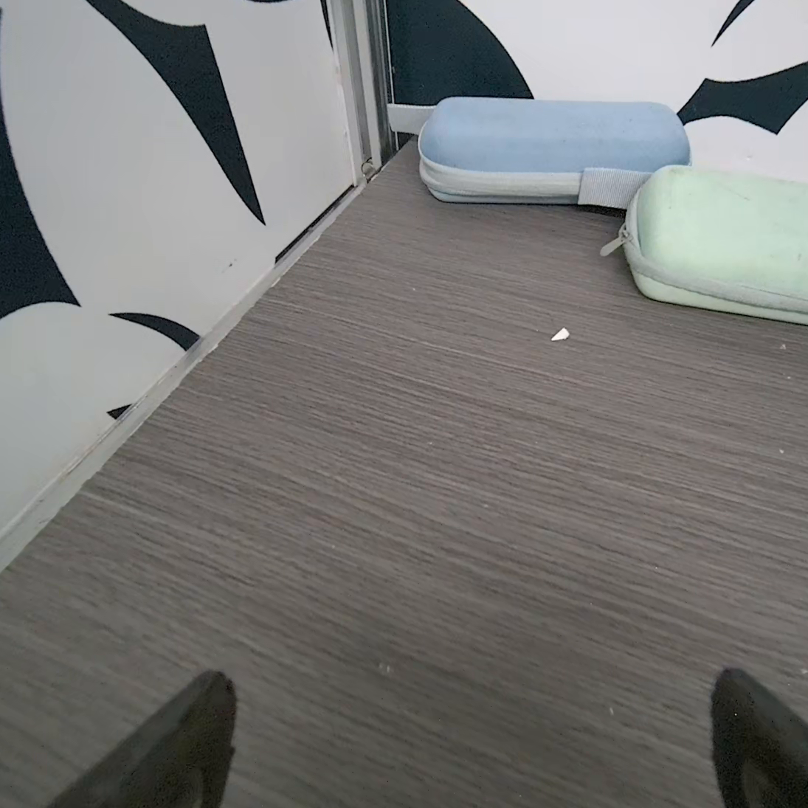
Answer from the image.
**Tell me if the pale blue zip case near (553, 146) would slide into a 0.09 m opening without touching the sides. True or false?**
True

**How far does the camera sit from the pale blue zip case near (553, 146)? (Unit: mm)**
309 mm

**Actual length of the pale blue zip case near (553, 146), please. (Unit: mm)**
173 mm

